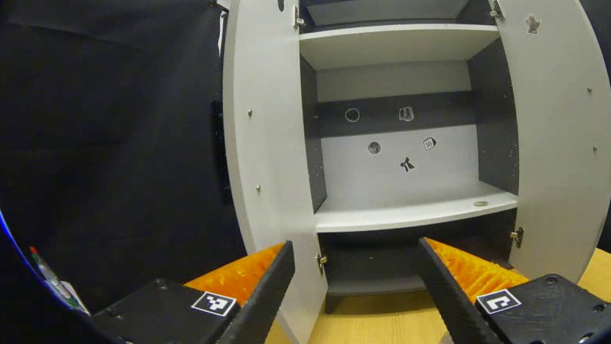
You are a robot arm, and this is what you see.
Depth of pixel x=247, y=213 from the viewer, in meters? Close to 0.241 m.
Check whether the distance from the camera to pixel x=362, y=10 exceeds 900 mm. No.
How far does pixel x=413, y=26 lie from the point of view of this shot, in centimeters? Approximately 38.1 cm.
